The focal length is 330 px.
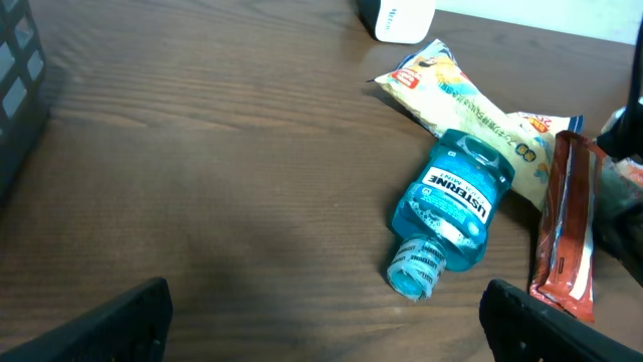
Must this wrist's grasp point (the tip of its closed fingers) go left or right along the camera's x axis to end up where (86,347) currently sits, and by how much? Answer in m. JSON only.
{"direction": "left", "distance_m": 0.048}

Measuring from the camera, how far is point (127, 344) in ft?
0.264

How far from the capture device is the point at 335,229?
0.251 m

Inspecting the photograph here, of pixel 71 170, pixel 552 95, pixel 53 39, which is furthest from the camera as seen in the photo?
pixel 552 95

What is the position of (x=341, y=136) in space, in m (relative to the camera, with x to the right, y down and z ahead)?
(0.017, -0.044, 0.319)

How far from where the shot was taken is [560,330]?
0.064 metres

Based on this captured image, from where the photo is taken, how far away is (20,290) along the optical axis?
17.9 cm

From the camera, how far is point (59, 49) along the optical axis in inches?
11.84

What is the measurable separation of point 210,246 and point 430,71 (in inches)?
10.41

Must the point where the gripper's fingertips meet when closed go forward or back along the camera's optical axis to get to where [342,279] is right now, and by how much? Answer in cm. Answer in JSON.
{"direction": "forward", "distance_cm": 13.3}

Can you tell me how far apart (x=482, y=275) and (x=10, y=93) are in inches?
13.50

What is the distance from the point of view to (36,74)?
0.717ft

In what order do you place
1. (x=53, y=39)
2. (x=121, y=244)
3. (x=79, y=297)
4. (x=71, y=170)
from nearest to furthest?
(x=79, y=297)
(x=121, y=244)
(x=71, y=170)
(x=53, y=39)

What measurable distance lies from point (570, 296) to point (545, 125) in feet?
0.595

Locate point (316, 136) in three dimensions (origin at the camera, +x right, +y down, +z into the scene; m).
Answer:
(-0.006, -0.043, 0.310)

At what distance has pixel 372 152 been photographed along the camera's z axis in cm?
31.6

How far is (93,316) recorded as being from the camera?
7.2 cm

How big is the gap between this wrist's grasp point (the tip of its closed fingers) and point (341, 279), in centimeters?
13.8

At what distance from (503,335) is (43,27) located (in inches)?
17.20

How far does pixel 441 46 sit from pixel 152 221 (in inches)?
13.32

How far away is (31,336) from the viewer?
0.550 feet

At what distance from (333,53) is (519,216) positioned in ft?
0.922

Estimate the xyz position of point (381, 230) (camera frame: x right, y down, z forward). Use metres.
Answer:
(0.046, 0.039, 0.261)

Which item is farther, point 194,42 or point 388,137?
point 194,42

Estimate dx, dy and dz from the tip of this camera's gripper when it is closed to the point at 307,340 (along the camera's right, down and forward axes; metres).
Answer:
(-0.008, 0.063, 0.104)

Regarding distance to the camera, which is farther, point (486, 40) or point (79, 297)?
point (486, 40)

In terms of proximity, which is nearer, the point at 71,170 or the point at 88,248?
the point at 88,248
